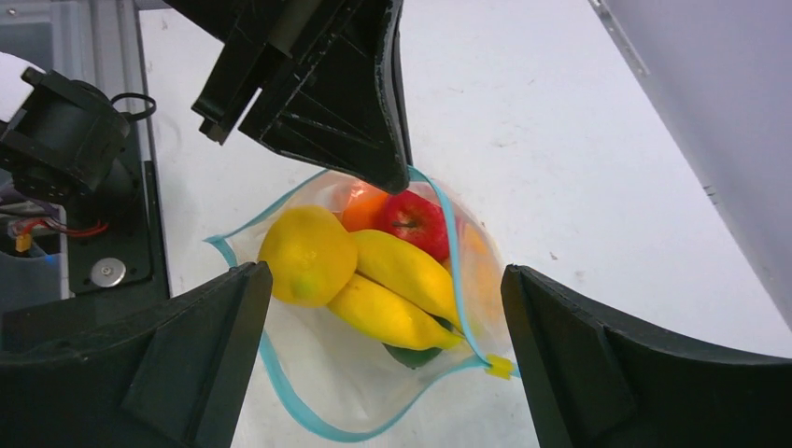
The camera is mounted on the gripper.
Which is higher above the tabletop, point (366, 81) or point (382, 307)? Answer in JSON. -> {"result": "point (366, 81)"}
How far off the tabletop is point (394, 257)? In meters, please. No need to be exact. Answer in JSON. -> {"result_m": 0.15}
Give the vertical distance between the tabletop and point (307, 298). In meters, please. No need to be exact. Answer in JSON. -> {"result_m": 0.16}
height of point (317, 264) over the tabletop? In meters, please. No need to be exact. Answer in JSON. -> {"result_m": 0.17}
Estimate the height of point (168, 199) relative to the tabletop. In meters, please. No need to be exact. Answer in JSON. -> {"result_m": 0.00}
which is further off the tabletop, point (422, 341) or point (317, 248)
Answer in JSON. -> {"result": "point (317, 248)"}
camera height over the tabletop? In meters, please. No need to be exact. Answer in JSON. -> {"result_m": 0.42}
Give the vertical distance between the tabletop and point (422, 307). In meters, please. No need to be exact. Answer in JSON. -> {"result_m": 0.15}
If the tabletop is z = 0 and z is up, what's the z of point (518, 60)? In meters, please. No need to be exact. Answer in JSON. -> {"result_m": 0.00}
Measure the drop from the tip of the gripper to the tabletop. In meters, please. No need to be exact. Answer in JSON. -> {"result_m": 0.28}
